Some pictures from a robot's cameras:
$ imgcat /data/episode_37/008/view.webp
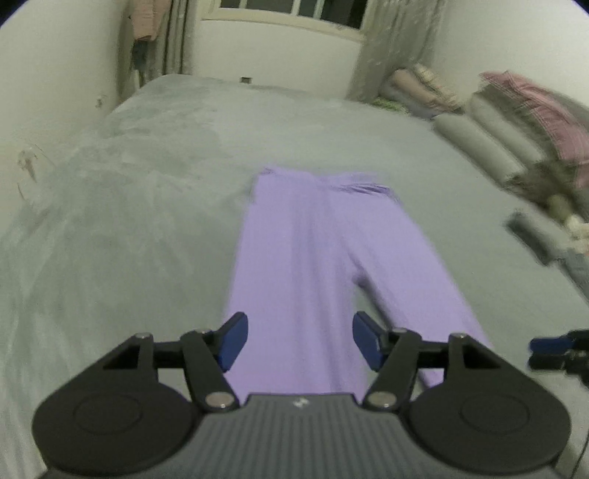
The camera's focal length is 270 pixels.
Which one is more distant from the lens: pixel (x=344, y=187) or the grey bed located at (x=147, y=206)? pixel (x=344, y=187)
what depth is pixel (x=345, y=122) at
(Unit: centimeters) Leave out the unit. 88.7
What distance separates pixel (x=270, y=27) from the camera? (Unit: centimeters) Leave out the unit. 168.6
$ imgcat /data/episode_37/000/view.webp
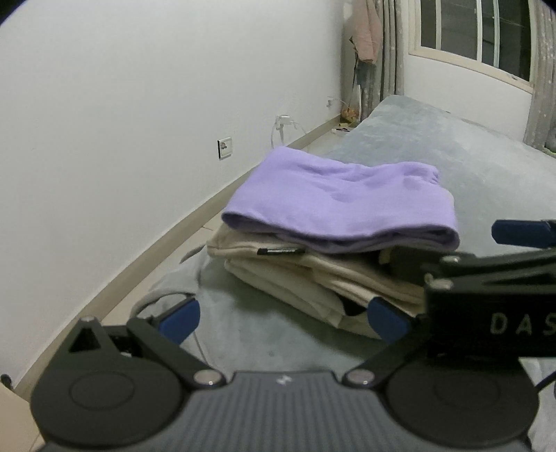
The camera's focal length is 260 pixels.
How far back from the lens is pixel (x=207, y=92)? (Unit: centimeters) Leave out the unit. 94.2
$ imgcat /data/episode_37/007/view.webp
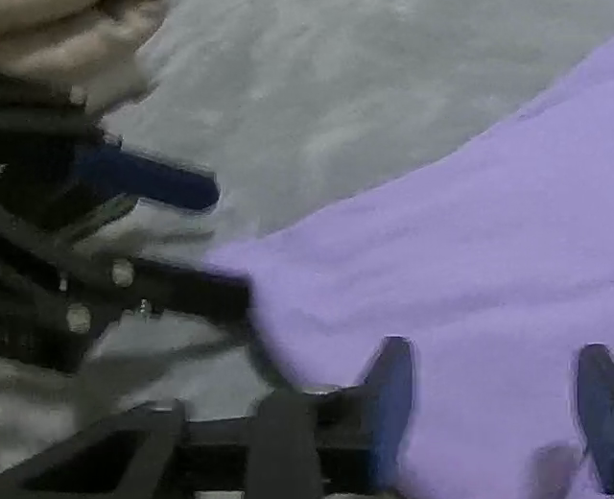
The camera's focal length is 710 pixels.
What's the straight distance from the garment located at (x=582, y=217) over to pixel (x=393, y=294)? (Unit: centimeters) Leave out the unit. 8.1
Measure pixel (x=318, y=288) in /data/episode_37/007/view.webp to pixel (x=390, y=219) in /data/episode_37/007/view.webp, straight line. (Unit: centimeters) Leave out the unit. 4.4
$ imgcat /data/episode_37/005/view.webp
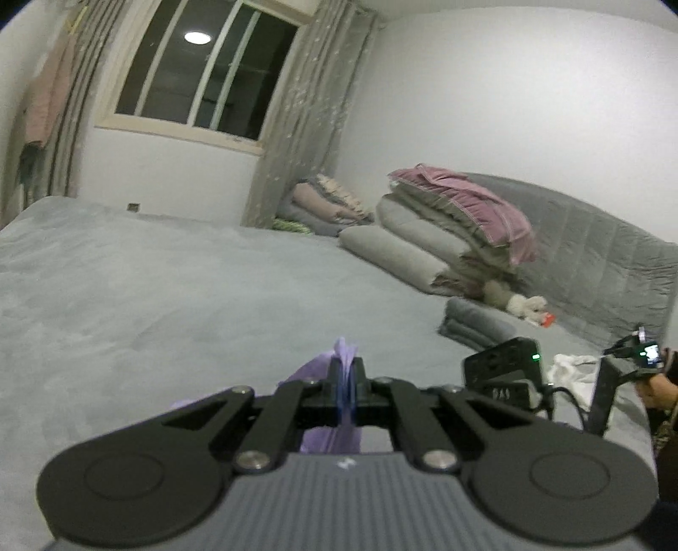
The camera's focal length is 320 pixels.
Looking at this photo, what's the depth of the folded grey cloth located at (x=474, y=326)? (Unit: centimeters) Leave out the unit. 73.9
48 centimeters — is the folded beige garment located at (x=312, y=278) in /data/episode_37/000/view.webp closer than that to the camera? yes
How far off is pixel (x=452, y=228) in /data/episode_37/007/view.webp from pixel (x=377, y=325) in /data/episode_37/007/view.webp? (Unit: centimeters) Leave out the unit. 5.6
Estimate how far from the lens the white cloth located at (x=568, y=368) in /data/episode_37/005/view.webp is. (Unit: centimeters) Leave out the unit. 65.3
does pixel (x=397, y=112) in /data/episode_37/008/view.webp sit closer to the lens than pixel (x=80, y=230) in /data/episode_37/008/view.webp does no
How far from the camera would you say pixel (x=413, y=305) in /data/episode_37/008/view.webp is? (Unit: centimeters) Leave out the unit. 31.4
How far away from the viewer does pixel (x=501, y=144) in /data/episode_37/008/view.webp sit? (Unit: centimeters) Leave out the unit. 90.6
